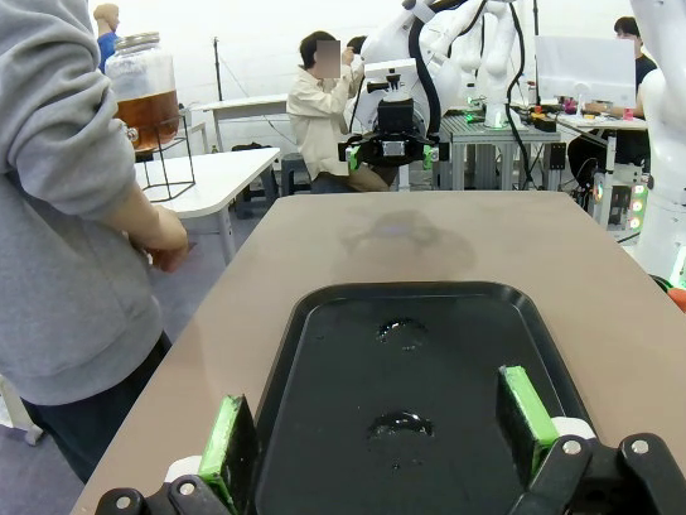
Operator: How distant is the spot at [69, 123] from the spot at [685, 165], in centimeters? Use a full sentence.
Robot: A straight line from the spot at [685, 165] to the spot at [69, 123] would be 86.9 centimeters long.
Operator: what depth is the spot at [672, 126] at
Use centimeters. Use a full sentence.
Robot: In this image, the depth of the spot at [672, 126] is roughly 61.5 centimeters.
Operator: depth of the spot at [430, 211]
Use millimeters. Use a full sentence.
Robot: The spot at [430, 211] has a depth from the camera of 792 millimeters.
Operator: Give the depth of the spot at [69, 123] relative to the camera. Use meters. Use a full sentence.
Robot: The distance from the camera to the spot at [69, 123] is 0.335 meters.
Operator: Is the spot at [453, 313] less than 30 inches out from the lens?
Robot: yes
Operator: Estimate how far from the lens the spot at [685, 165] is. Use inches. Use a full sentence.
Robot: The camera sees the spot at [685, 165] at a depth of 24.3 inches.
